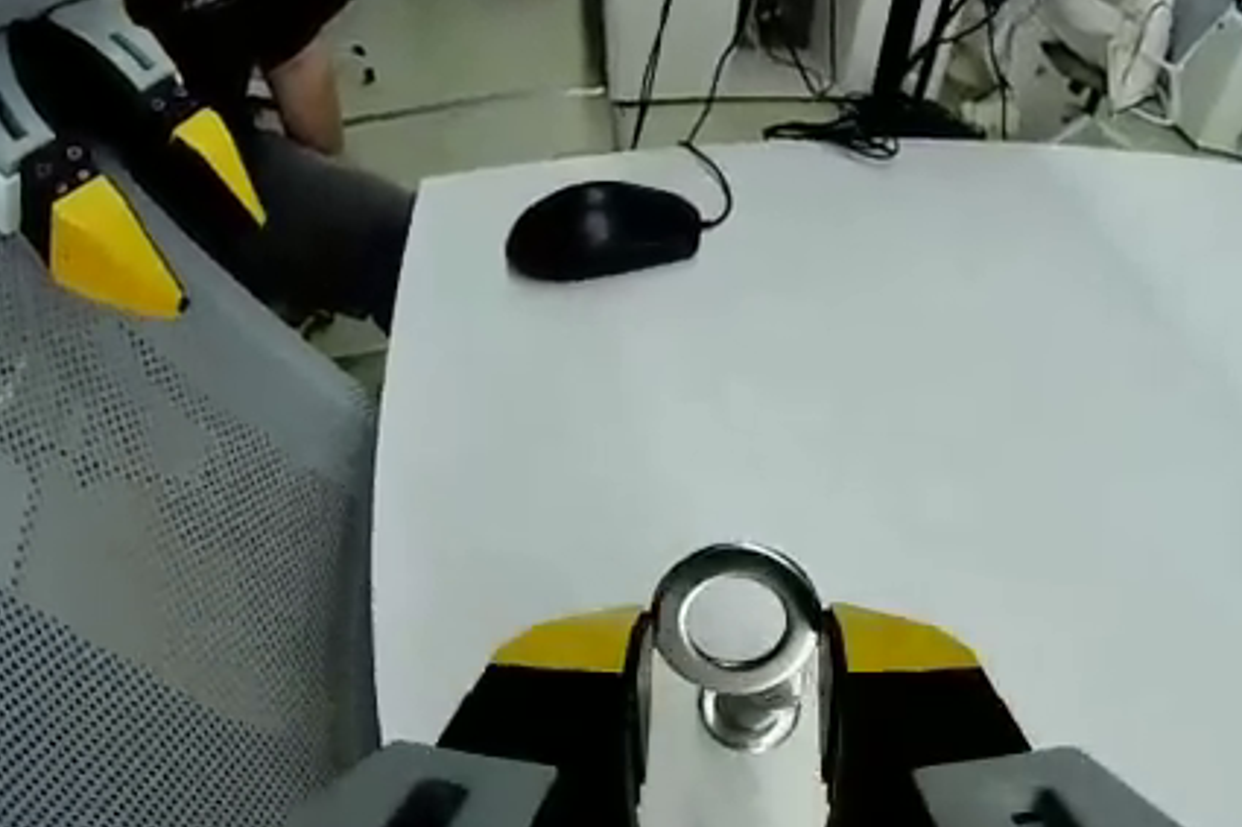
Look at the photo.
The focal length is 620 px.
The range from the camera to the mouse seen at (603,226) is 34 centimetres.
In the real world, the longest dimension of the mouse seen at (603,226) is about 11 centimetres.
